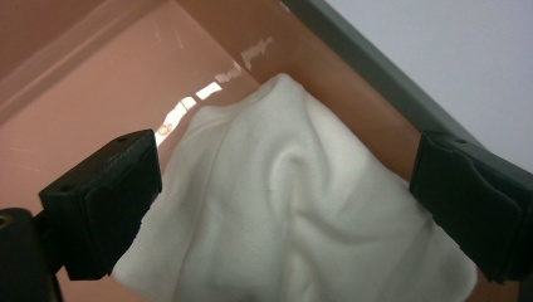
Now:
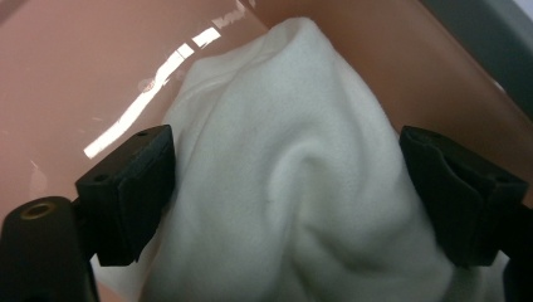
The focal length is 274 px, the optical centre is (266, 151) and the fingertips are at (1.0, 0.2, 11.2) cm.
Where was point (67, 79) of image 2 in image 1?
[94, 124]
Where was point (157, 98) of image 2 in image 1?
[169, 138]
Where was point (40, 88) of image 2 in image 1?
[72, 131]
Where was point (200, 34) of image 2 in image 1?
[204, 88]
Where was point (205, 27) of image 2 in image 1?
[209, 81]
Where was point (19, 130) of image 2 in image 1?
[50, 166]
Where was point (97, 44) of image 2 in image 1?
[121, 96]
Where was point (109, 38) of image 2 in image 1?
[131, 91]
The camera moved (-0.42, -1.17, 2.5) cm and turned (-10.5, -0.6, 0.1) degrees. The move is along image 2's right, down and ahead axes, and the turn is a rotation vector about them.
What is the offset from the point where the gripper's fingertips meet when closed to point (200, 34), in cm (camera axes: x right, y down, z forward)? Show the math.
In image 1: (204, 88)
Lens distortion: small
With the camera's turn undone = (204, 88) rotated by (10.5, 0.6, -0.1) degrees = (203, 32)
Disparity in x = 203 - 200 = 3 px, too small to triangulate
Estimated depth ≈ 15.1 cm
Right of the camera = (x - centre x) · depth / focal length = (200 - 266) · 15.1 / 274 = -3.6 cm
Down from the camera = (y - centre y) · depth / focal length = (34 - 151) · 15.1 / 274 = -6.4 cm
From the fingertips = (right, down, depth) - fingertips = (-3.6, -6.4, 15.1) - (1.0, 0.2, 11.2) = (-4.6, -6.6, 3.9) cm
Between the fingers? no
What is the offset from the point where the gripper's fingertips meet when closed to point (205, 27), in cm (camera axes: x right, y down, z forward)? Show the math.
In image 1: (209, 81)
Lens distortion: small
With the camera's turn undone = (209, 81) rotated by (10.5, 0.6, -0.1) degrees = (208, 25)
Disparity in x = 208 - 205 = 3 px, too small to triangulate
Estimated depth ≈ 15.1 cm
Right of the camera = (x - centre x) · depth / focal length = (205 - 266) · 15.1 / 274 = -3.4 cm
Down from the camera = (y - centre y) · depth / focal length = (27 - 151) · 15.1 / 274 = -6.8 cm
From the fingertips = (right, down, depth) - fingertips = (-3.4, -6.8, 15.1) - (1.0, 0.2, 11.2) = (-4.4, -7.0, 3.9) cm
Between the fingers? no
